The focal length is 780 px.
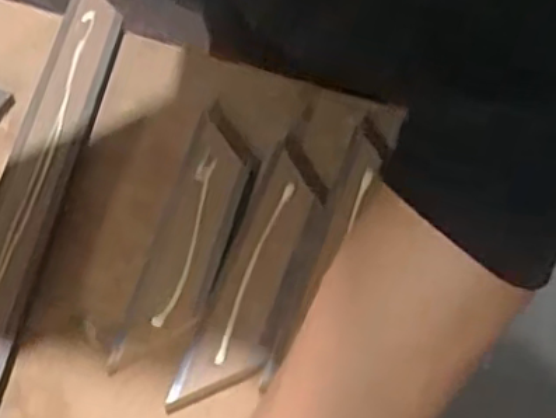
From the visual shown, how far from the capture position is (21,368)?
1.444 ft

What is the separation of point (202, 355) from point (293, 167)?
0.139 meters

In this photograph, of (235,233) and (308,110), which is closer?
(235,233)

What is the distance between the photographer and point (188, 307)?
458 millimetres

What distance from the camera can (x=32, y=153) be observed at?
1.699ft

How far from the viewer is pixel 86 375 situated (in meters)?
0.439

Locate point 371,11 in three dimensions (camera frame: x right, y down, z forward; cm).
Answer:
(6.1, -13.0, 53.8)

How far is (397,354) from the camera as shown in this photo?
283mm

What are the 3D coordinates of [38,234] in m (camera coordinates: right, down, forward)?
(-0.150, 0.016, 0.485)

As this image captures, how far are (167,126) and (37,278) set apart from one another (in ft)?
0.452

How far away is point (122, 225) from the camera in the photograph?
49.1cm

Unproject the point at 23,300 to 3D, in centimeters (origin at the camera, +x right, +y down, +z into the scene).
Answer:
(-15.3, 5.5, 46.0)

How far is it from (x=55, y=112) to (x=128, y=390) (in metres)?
0.207

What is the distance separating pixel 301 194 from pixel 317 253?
0.042 m

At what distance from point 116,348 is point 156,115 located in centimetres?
17.4

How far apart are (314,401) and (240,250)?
0.183 meters

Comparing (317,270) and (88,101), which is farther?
(88,101)

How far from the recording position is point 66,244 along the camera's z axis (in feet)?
1.583

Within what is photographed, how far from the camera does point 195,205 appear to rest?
493 millimetres

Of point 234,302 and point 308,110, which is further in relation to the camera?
point 308,110

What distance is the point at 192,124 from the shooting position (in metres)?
0.534
